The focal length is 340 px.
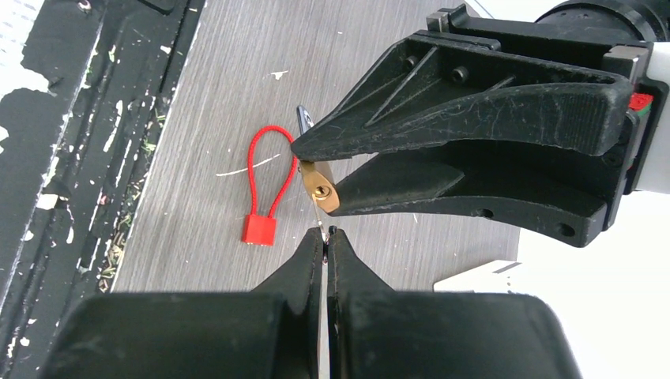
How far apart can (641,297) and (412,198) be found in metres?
0.641

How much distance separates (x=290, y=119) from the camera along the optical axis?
41.7 centimetres

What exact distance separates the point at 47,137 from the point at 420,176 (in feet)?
1.007

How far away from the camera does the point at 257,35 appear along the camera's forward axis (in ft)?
1.305

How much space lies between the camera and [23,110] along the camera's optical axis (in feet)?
0.903

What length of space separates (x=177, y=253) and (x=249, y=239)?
72 mm

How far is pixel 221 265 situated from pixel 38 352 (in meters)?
0.160

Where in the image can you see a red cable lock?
[257,229]

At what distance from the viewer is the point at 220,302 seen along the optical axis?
1.33 inches

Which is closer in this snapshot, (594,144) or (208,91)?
(594,144)

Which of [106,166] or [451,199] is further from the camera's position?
[106,166]

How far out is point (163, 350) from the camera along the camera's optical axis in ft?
0.102

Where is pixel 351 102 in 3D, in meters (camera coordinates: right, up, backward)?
(0.010, 0.044, -0.165)

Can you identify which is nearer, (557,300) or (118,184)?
(118,184)

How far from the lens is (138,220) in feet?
1.058

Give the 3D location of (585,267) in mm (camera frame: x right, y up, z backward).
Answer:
(475, -137, -629)

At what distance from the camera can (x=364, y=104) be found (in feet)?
0.535

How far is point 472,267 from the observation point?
2.028 ft
